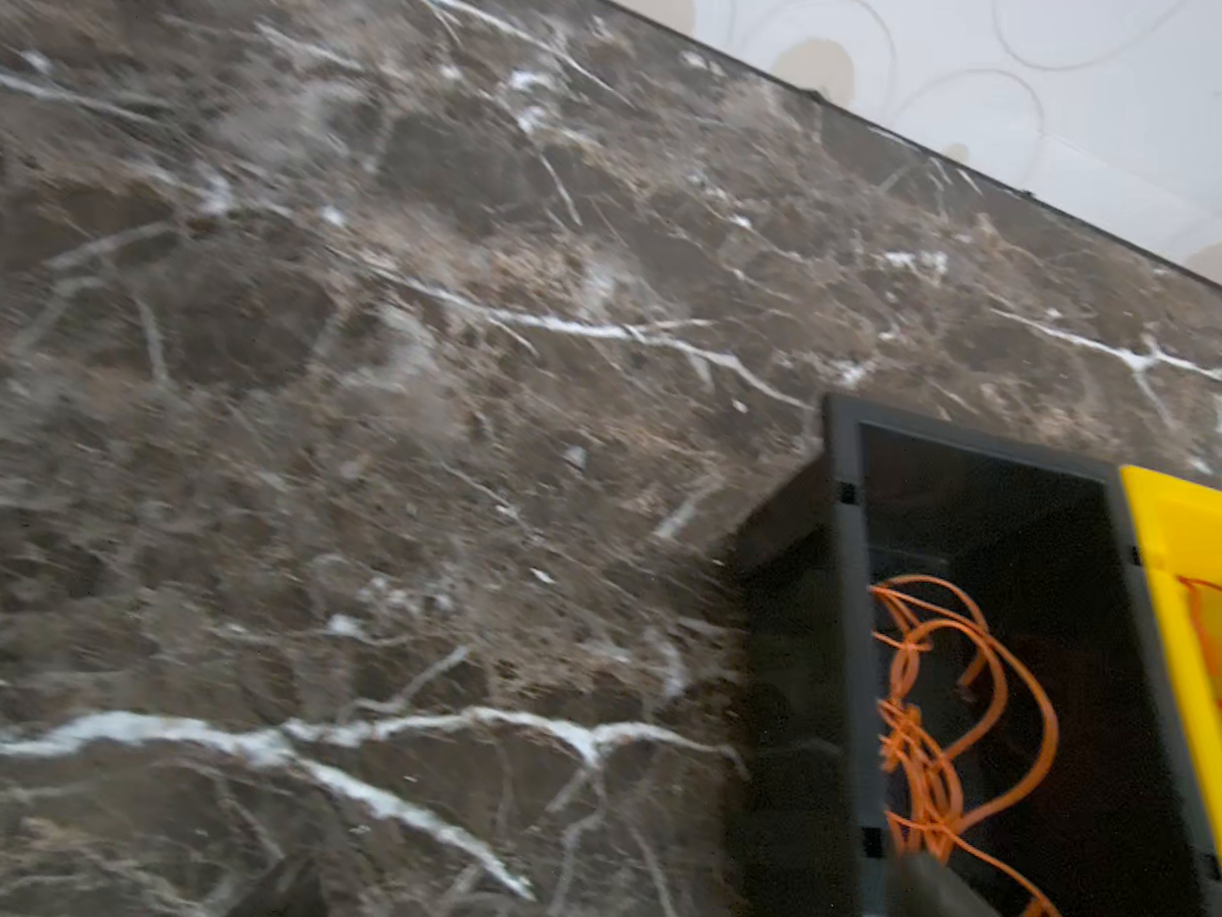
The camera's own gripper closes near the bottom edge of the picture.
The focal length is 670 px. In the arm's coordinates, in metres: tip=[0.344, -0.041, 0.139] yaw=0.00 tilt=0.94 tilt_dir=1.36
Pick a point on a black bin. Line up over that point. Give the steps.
Black bin: at (917, 496)
Where the gripper would land: (482, 878)
Error right in the image ≈ 0.146 m
Error up in the image ≈ 0.117 m
Image right, in the arm's axes = (cos(yaw), sin(yaw)) = (cos(0.00), sin(0.00)) = (1.000, 0.000)
Image up, in the arm's axes = (-sin(yaw), cos(yaw)) = (0.000, 1.000)
Move = error right × image right + error up × image up = 0.146 × (1.000, 0.000) + 0.117 × (0.000, 1.000) = (0.146, 0.117) m
Target = tip + move = (0.344, -0.041) + (0.146, 0.117) = (0.490, 0.076) m
Length of the move = √(0.146² + 0.117²) = 0.187 m
Already lined up (within 0.02 m)? 0.187 ≥ 0.02, so no
